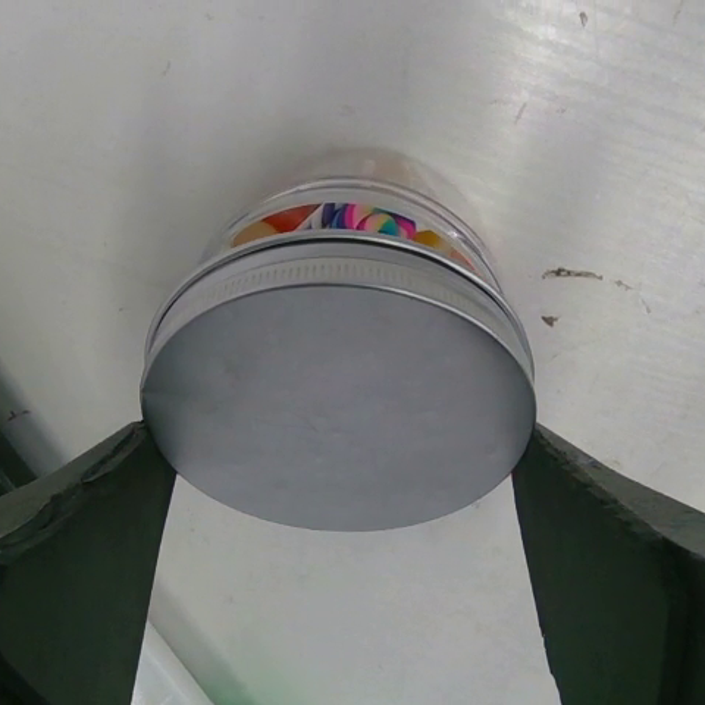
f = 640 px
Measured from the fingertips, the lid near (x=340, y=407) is 1 inch away.
